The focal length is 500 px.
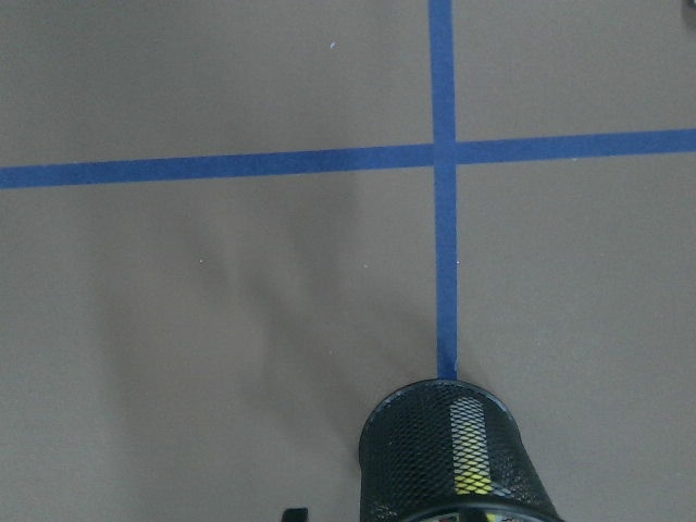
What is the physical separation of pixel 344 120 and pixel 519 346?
13.7 cm

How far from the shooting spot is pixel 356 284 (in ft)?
0.80

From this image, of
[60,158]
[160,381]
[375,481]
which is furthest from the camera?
[160,381]

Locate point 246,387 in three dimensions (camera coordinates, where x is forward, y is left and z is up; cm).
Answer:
(25.7, 5.2, -6.4)

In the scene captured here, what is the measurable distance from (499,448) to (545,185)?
0.385ft

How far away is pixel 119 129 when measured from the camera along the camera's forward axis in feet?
0.76

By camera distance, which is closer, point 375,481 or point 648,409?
point 375,481

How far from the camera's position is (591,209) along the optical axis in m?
0.23

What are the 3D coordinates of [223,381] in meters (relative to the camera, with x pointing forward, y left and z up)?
(0.257, 0.063, -0.060)

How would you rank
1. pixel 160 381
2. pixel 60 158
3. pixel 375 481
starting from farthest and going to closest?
1. pixel 160 381
2. pixel 60 158
3. pixel 375 481

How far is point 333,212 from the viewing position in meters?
0.24

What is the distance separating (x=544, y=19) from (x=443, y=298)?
0.13m

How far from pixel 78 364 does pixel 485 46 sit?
0.25 m

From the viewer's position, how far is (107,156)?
236 millimetres

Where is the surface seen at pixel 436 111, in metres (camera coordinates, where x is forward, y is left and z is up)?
(0.225, -0.039, 0.068)

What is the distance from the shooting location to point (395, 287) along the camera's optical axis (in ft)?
0.80

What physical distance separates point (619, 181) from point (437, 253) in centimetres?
8.7

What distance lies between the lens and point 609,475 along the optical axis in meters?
0.26

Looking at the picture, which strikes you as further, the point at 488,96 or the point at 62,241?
the point at 62,241

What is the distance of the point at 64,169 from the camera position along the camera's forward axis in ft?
0.78

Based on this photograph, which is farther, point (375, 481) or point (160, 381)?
point (160, 381)

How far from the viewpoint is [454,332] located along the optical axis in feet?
0.81

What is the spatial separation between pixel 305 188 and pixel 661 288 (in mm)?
174
